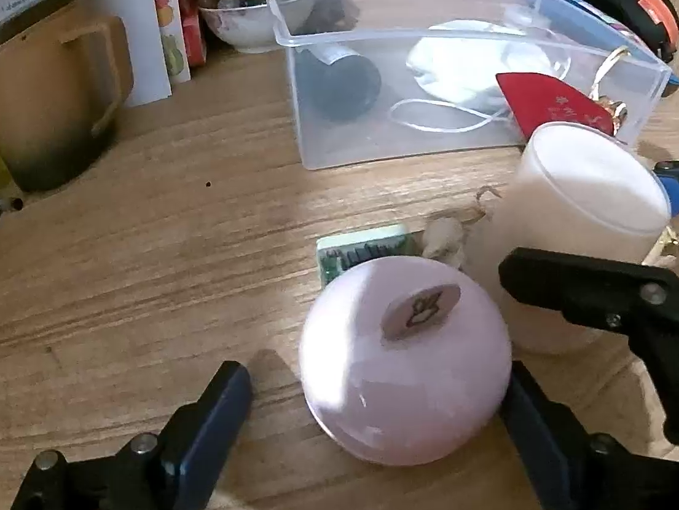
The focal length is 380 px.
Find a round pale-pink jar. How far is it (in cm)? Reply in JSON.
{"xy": [405, 362], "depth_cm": 8.6}
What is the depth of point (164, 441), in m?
0.072
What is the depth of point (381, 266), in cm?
10.4
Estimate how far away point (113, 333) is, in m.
0.125
